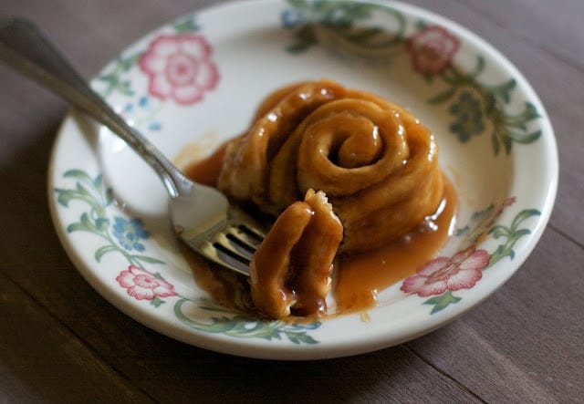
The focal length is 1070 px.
Query: teleop here, will the bun swirl fit between the pads at 0.03 metres open? Return a boolean.
Result: false
